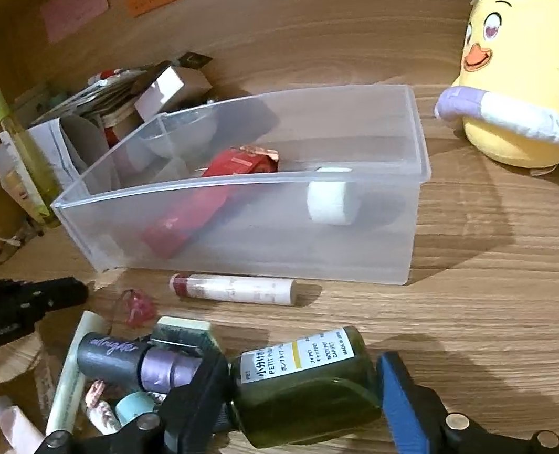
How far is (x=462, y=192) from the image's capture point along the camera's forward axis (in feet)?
0.754

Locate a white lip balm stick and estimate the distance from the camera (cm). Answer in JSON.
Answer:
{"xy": [235, 289], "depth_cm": 18.5}

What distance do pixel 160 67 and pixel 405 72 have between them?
0.290 meters

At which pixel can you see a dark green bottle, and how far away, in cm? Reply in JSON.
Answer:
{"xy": [305, 391], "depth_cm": 9.7}

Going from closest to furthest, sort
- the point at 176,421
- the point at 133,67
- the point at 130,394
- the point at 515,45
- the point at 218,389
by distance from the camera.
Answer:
the point at 176,421, the point at 218,389, the point at 130,394, the point at 515,45, the point at 133,67

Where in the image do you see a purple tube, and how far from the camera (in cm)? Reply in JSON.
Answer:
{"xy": [132, 358], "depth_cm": 13.7}

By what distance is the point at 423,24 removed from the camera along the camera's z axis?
289 mm

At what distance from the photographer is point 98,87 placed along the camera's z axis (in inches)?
12.48

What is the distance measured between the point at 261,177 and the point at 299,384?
94 millimetres

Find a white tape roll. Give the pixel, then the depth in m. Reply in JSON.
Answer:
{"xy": [329, 200], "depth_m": 0.148}

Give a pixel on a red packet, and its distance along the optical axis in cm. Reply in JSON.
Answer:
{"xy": [200, 203], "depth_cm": 17.3}

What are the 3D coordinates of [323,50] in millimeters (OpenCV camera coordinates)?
(47, -213, 344)

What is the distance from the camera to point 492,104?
0.606 ft

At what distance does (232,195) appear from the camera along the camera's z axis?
0.163 metres

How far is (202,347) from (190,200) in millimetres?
78

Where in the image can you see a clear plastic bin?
(252, 235)

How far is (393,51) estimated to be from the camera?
1.055ft

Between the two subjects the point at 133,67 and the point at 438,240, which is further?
the point at 133,67

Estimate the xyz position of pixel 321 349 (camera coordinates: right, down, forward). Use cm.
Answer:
(1.5, 4.3, 10.8)

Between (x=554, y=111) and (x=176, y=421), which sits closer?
(x=176, y=421)

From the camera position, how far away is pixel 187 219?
18.5 centimetres

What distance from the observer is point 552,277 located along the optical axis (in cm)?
14.6

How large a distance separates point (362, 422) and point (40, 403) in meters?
0.196
